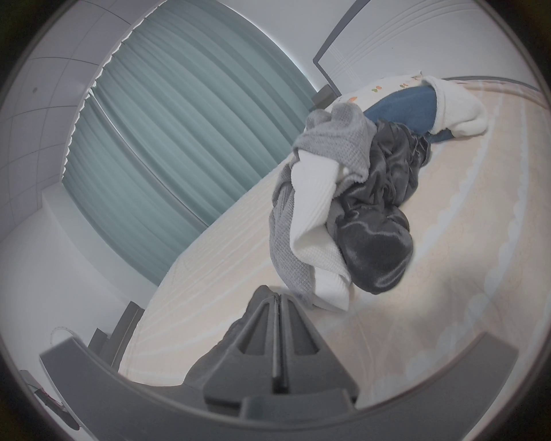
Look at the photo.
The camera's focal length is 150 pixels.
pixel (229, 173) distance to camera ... 1.332 m
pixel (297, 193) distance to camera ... 0.146 m
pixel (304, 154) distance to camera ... 0.137 m
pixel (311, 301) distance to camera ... 0.144 m
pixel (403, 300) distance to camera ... 0.093 m
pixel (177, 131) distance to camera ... 1.102 m
